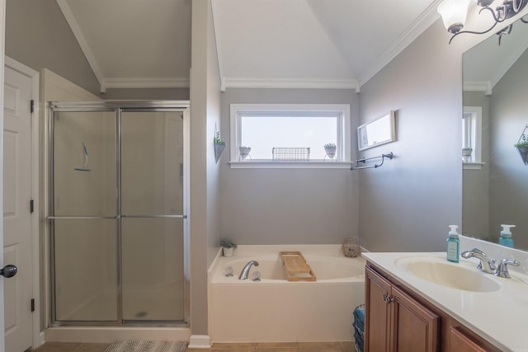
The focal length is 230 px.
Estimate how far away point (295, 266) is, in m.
2.16
